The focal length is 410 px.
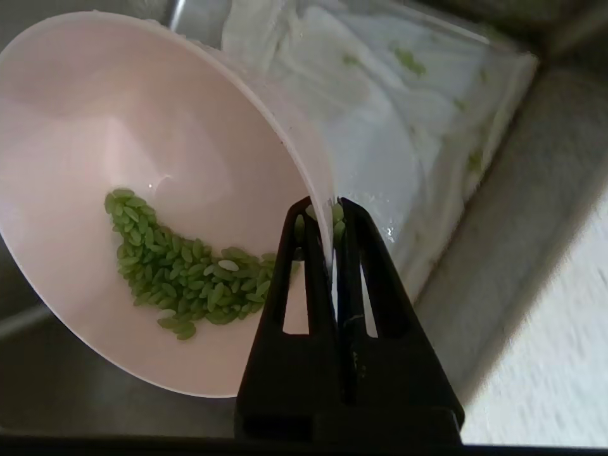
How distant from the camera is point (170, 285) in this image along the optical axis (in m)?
0.178

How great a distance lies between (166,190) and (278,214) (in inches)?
2.14

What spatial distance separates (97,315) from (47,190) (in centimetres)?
5.7

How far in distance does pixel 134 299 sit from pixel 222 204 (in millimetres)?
61

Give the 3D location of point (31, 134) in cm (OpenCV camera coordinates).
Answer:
(-10.7, -3.7, 15.6)

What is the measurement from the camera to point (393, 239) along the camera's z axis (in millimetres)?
433

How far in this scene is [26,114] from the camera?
5.89 inches

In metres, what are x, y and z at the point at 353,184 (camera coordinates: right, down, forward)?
(0.052, -0.046, 0.438)

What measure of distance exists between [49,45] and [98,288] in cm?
10.1

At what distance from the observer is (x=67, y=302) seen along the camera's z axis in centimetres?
17.2

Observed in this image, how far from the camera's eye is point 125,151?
0.175 metres

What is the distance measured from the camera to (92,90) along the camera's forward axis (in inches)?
5.99

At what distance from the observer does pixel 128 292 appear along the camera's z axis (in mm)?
184

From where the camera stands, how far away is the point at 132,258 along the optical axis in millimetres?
181

